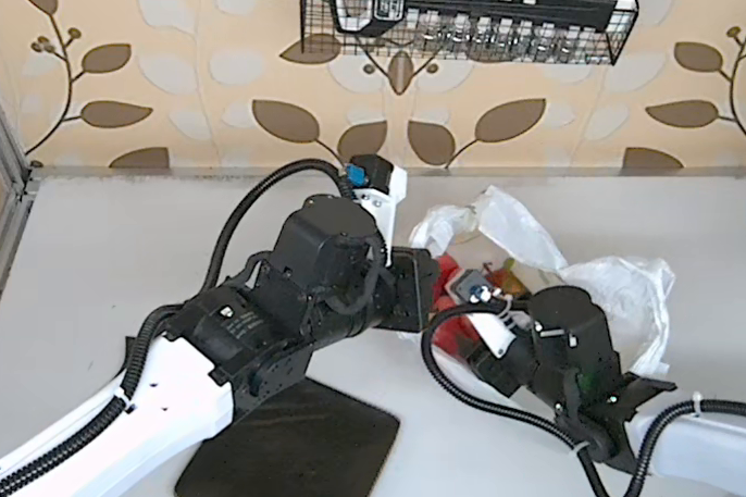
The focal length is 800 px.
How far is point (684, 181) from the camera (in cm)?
123.3
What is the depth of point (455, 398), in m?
0.696
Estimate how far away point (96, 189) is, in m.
1.223
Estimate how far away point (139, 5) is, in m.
1.049
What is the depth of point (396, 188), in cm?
68.0
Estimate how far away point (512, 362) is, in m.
0.806
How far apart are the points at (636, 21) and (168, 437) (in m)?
0.661
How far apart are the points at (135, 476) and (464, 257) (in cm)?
66.8
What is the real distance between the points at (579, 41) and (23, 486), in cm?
71.8
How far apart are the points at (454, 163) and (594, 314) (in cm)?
59.8
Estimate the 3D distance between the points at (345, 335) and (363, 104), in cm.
61.1
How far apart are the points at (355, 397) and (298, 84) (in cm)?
45.2
